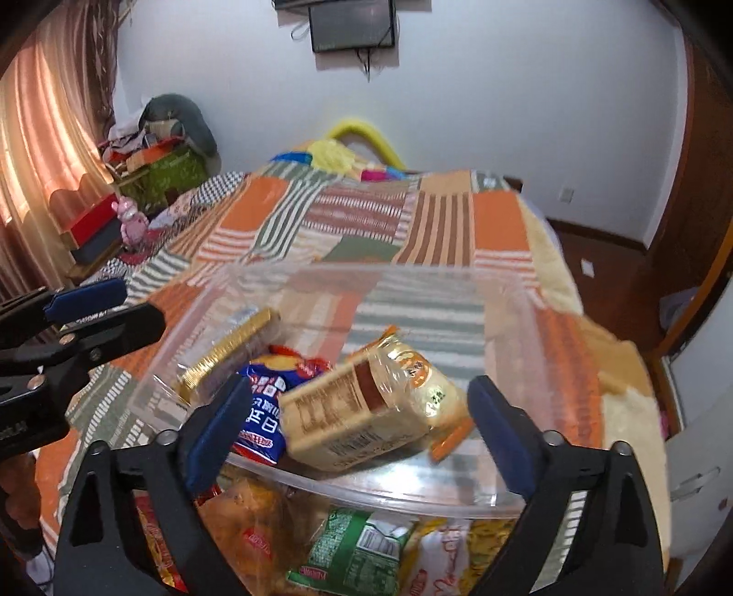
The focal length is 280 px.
Are the camera and the spot at pixel column 227, row 145 separated by more than 60 cm? (Y/N)
Y

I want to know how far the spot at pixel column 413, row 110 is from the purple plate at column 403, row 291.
Not in view

In this picture, how far from the camera is the spot at pixel column 267, row 373?
18.0 cm

